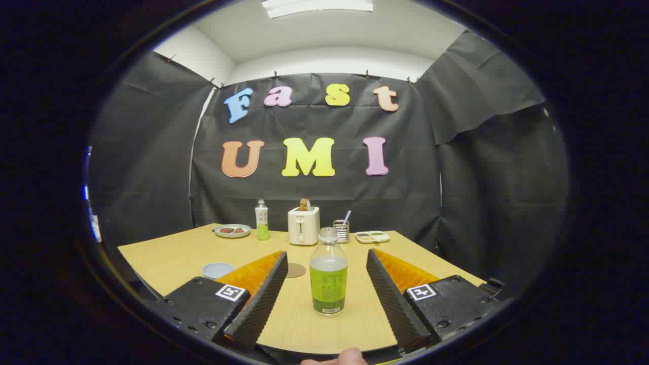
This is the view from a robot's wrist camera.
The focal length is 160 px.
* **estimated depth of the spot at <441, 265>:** 350 millimeters
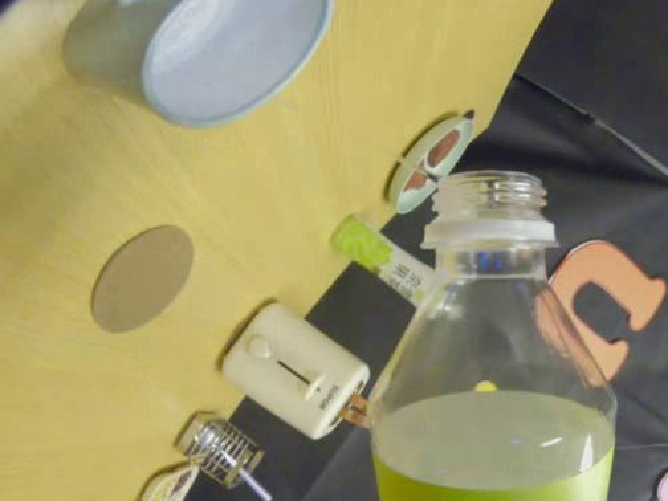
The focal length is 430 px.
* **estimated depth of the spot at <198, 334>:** 465 millimeters
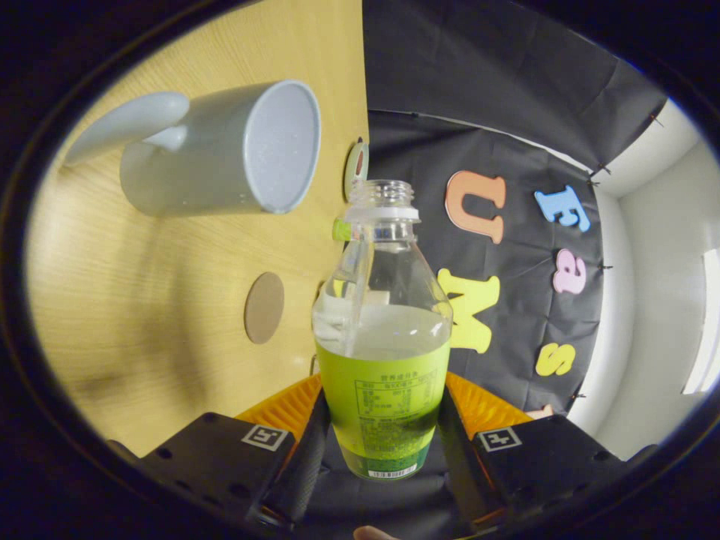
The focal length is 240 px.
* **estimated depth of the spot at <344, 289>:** 98 millimeters
